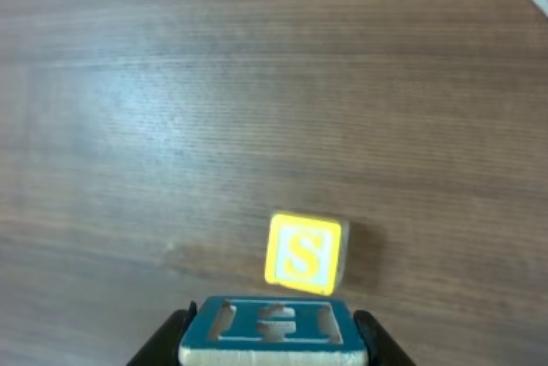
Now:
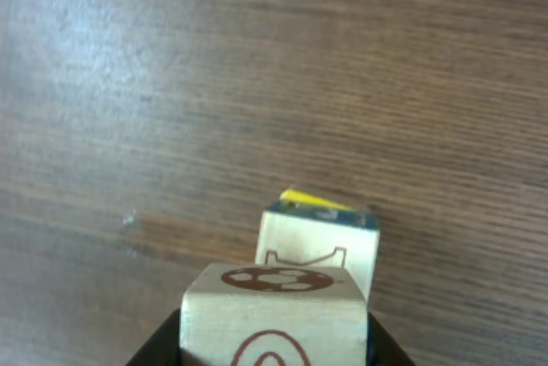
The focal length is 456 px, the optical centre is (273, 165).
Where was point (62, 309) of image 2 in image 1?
[121, 322]
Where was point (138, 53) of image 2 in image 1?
[171, 119]
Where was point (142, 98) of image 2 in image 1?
[176, 153]
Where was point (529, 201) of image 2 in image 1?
[482, 210]
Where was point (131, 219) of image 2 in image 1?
[171, 246]
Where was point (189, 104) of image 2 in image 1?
[211, 154]
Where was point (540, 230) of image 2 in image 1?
[494, 234]
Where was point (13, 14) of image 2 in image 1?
[82, 98]
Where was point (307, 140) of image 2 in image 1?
[301, 175]
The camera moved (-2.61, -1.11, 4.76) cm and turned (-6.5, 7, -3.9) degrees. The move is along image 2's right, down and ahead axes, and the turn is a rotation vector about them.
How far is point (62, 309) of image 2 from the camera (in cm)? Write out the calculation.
Match in image 1: (121, 322)
Lens distortion: small
Without the rotation = (121, 322) rotated by (6.5, -7, 3.9) degrees = (53, 260)
Disparity in y = 260 - 309 = -49 px
Pixels from centre = 260 - 165 = 95 px
Depth = (focal length × move down - pixels from centre × move ahead) / disparity = (456 × (-1.11) - 95 × 4.76) / (-49) = (-506.16 - 452.2) / (-49) = -958.36 / (-49) = 19.6 cm
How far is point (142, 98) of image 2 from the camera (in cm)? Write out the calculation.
Match in image 1: (176, 153)
Lens distortion: small
Without the rotation = (176, 153) rotated by (6.5, -7, 3.9) degrees = (117, 91)
Disparity in x = 117 - 142 = -25 px
Pixels from centre = 117 - 273 = -156 px
Depth = (focal length × move right - pixels from centre × move ahead) / disparity = (456 × (-2.61) - (-156) × 4.76) / (-25) = (-1190.16 - (-742.56)) / (-25) = -447.6 / (-25) = 17.9 cm
